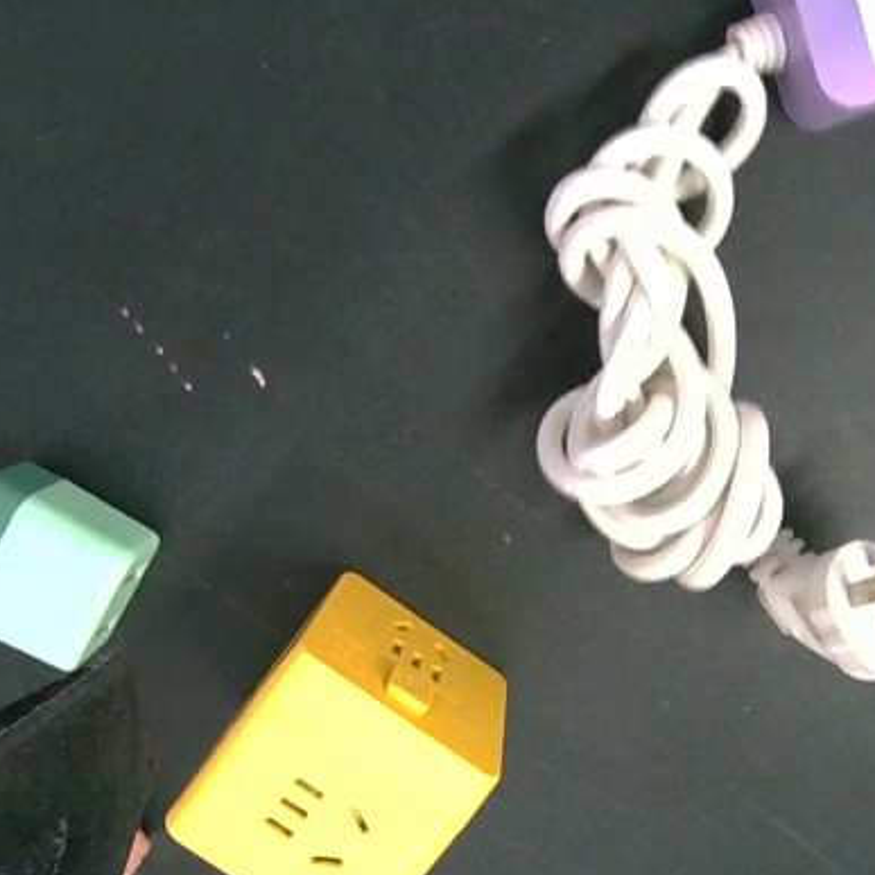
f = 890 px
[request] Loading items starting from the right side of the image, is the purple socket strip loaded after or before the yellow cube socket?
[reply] Before
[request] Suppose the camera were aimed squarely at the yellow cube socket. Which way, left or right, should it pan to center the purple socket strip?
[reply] Right
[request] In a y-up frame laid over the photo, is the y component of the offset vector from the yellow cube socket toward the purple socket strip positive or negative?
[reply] Positive
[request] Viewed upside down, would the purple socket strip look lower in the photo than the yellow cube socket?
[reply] Yes
